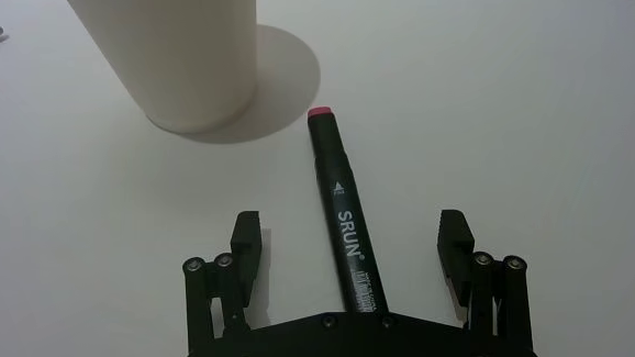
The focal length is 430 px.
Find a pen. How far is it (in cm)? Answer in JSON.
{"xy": [358, 274], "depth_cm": 16.4}
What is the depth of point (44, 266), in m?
0.178
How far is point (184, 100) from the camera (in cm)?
19.9
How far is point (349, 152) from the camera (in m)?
0.215
